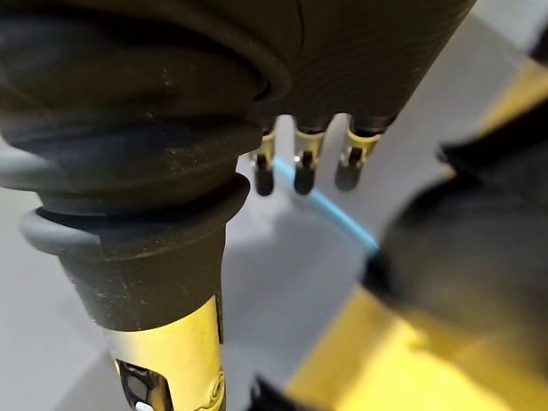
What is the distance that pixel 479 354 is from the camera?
0.574 ft

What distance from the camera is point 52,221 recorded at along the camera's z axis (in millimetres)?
60

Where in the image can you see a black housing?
(472,252)

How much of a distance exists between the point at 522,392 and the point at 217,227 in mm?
217

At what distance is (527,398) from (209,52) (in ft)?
0.798

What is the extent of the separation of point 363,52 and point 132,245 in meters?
0.070

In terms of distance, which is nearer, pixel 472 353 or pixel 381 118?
pixel 381 118

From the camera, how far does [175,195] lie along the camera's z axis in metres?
0.060

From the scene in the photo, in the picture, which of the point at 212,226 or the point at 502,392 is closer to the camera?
the point at 212,226

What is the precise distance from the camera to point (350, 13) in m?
0.058

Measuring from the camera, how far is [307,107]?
0.287 feet

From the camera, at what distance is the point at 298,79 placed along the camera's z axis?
0.243ft

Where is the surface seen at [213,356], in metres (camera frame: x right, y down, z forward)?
(-0.021, 0.052, 0.090)

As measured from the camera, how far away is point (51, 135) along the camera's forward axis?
2.04 inches

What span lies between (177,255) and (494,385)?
21.5 cm

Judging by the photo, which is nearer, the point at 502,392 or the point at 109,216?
the point at 109,216

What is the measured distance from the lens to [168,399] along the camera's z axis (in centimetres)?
7.9

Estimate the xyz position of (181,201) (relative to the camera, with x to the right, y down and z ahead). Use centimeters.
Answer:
(-2.1, -0.1, 6.2)
